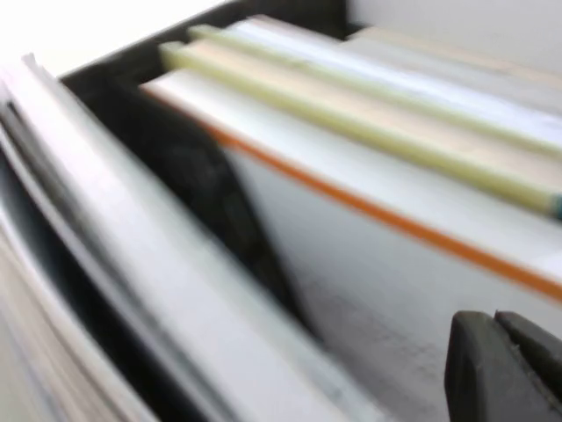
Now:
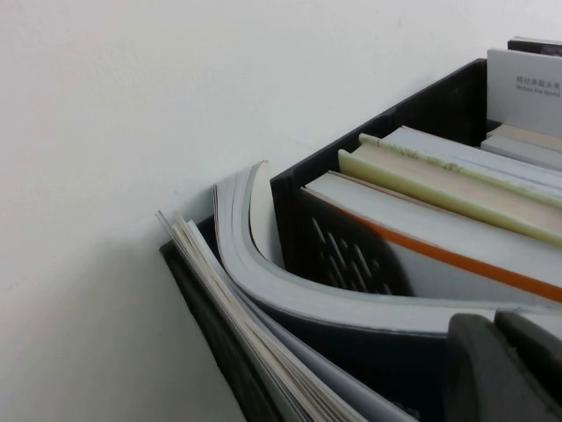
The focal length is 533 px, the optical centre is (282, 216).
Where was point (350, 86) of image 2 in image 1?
out of view
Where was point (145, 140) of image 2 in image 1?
out of view
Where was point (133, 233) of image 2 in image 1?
out of view
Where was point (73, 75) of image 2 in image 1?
out of view
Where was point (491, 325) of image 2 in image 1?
on the gripper
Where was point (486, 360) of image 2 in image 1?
on the gripper
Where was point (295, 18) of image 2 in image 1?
out of view
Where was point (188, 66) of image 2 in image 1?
out of view
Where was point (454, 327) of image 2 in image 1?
on the gripper
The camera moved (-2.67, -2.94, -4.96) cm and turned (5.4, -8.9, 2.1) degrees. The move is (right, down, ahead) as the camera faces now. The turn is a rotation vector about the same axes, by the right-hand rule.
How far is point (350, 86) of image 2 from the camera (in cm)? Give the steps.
Same point in image 1: out of view, so can't triangulate
Depth by eye ≈ 28.0 cm
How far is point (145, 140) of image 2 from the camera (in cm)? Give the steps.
Same point in image 1: out of view, so can't triangulate
Depth by eye ≈ 22.0 cm
